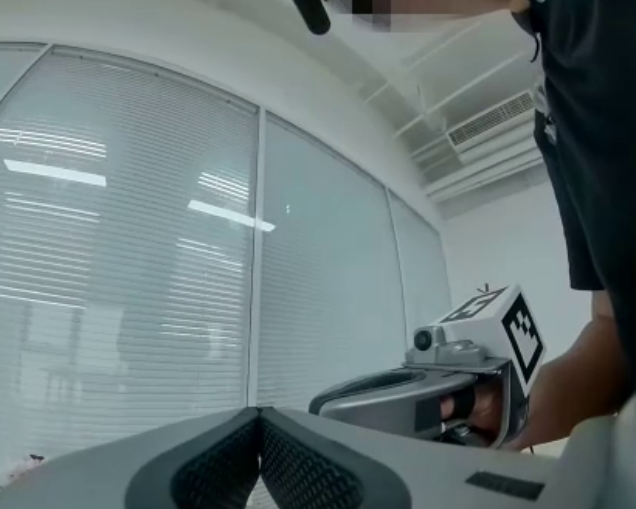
Question: How much extra distance from the camera does the spot at pixel 235,322 have compared with the spot at pixel 61,371? Round it. Use a full sentence.
Answer: Relative to the camera, the spot at pixel 235,322 is deeper than the spot at pixel 61,371 by 39 cm.

Question: How much extra distance from the camera does the spot at pixel 228,227 have compared with the spot at pixel 86,286? Round it. Use a full sentence.
Answer: Relative to the camera, the spot at pixel 228,227 is deeper than the spot at pixel 86,286 by 37 cm.

Question: How much extra distance from the camera does the spot at pixel 463,222 have compared with the spot at pixel 216,89? Round it. Use a full sentence.
Answer: Relative to the camera, the spot at pixel 463,222 is deeper than the spot at pixel 216,89 by 161 cm.

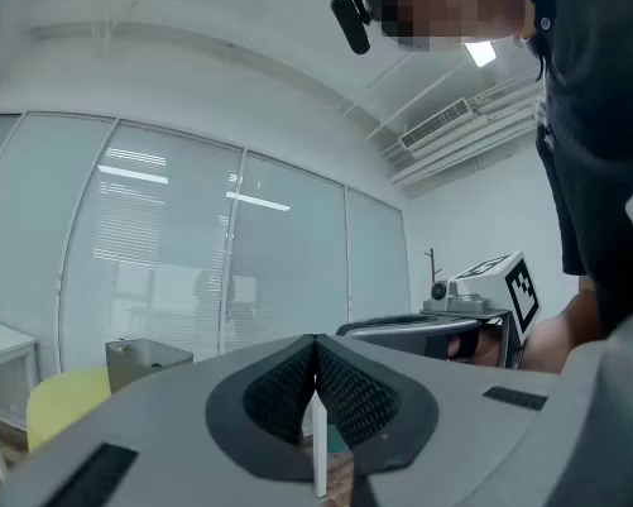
Question: How much extra distance from the camera does the spot at pixel 320,89 have compared with the spot at pixel 263,104? Round it. Use a full sentence.
Answer: Relative to the camera, the spot at pixel 320,89 is deeper than the spot at pixel 263,104 by 30 cm.

Question: How much extra distance from the camera does the spot at pixel 473,225 have compared with the spot at pixel 191,331? Round it. Use a full sentence.
Answer: Relative to the camera, the spot at pixel 473,225 is deeper than the spot at pixel 191,331 by 92 cm.

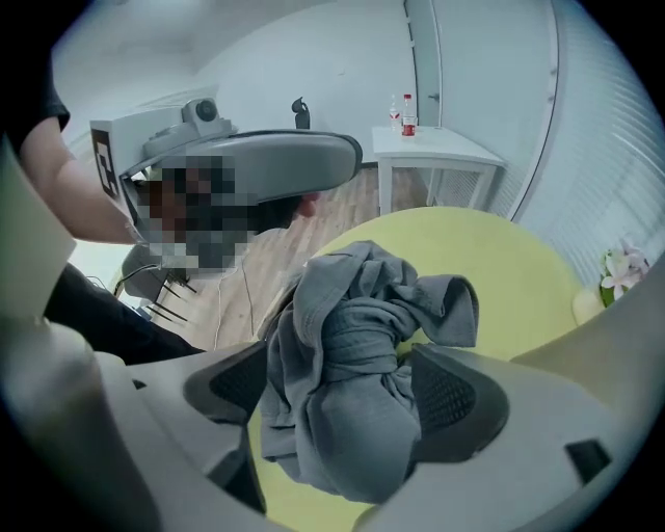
Question: How much extra distance from the camera does the spot at pixel 215,329 have compared with the spot at pixel 340,144? Round it. Use a full sentence.
Answer: Relative to the camera, the spot at pixel 215,329 is deeper than the spot at pixel 340,144 by 106 cm.

Question: How much extra distance from the camera does the spot at pixel 281,236 have compared with the spot at pixel 400,151? Round it. Use a full sentence.
Answer: Relative to the camera, the spot at pixel 281,236 is deeper than the spot at pixel 400,151 by 109 cm.

